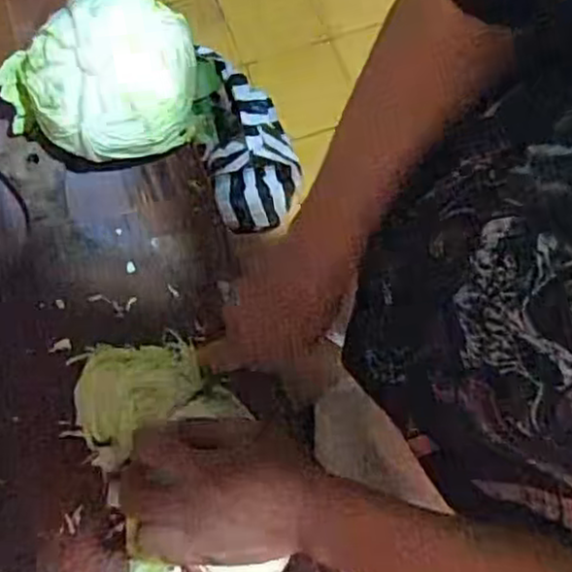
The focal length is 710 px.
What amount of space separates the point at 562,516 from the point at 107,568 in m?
0.327

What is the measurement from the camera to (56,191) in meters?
0.600

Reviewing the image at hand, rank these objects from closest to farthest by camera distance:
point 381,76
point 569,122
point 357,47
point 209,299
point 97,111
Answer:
point 569,122, point 381,76, point 97,111, point 209,299, point 357,47

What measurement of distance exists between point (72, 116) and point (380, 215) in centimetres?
25.6

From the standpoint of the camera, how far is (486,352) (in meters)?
0.398

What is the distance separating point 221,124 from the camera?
1276 mm

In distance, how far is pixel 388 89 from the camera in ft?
1.519

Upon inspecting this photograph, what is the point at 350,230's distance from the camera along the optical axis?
500mm

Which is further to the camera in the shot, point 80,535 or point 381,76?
point 80,535

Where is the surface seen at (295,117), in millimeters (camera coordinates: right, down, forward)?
(19, -337, 1404)

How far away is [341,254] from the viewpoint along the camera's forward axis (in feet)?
1.652

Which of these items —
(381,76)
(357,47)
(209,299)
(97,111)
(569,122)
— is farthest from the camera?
(357,47)

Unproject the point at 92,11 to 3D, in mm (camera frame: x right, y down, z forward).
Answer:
(-157, -225, 543)

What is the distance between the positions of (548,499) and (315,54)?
4.042ft

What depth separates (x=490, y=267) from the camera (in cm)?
39.7

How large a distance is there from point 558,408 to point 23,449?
405 millimetres

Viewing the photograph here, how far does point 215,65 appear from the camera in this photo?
3.963 ft

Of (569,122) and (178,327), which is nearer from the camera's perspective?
(569,122)

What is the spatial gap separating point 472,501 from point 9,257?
0.396 meters

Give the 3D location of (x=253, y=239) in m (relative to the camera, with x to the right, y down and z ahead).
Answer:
(-0.062, -0.088, 1.320)

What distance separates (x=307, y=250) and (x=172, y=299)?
0.485ft

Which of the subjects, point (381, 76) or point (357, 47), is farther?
point (357, 47)

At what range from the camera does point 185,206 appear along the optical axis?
627 mm
